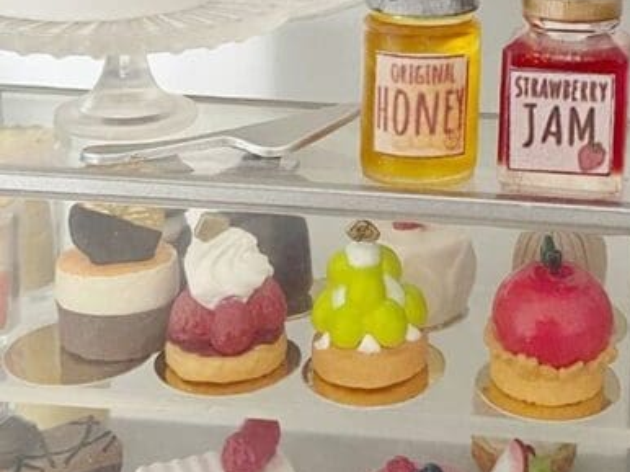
Quick check: how far is the honey jar at [420, 80] from the strawberry jam jar at [565, 92]? I need it in m.
0.014 m
From where this photo was taken, how far away is the berry tart at [550, 333]? I need it in m.
0.215 m
Please determine how far apart the berry tart at [550, 333] and pixel [2, 263] are. I need it in m.
0.056 m
Is the strawberry jam jar at [565, 92] nearer than 0.1 m to the camera or not?
No
Check: pixel [2, 263] nearer than 0.1 m to camera?
No
